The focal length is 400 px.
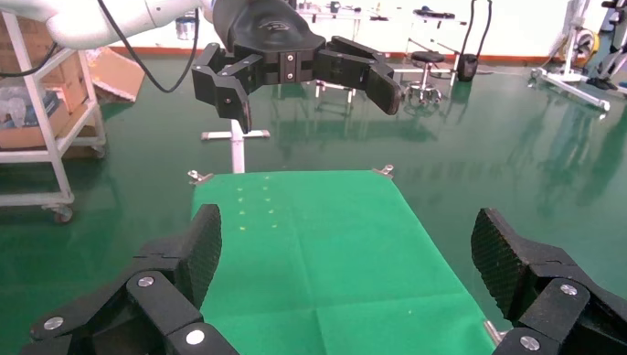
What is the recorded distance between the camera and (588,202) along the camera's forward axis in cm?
231.4

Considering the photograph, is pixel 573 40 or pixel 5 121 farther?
pixel 573 40

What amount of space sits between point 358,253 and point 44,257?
4.915ft

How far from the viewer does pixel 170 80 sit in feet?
11.924

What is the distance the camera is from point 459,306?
0.761 metres

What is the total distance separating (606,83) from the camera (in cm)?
405.0

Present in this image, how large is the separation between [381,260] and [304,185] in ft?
1.236

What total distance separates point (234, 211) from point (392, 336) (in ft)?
1.769

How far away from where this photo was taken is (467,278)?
69.75 inches

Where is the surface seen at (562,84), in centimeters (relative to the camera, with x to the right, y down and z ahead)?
(254.5, -94.8, 402.0)

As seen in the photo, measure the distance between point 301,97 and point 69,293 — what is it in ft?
8.917

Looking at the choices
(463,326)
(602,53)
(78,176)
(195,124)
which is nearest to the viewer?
(463,326)

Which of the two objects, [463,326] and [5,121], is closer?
[463,326]

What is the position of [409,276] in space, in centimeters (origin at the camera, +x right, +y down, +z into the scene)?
(20.3, 21.1, 83.5)

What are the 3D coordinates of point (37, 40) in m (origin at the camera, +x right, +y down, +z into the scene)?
(-1.173, -0.579, 1.736)

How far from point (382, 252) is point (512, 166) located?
2168 mm

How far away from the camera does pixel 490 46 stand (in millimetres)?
4622

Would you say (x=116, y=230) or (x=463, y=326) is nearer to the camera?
(x=463, y=326)

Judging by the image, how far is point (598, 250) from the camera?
1959mm

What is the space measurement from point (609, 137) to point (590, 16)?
77.94 inches

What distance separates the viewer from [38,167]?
7.321 feet

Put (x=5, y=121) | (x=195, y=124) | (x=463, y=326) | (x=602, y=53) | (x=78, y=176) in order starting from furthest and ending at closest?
1. (x=602, y=53)
2. (x=195, y=124)
3. (x=78, y=176)
4. (x=5, y=121)
5. (x=463, y=326)

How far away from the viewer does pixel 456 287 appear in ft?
2.632
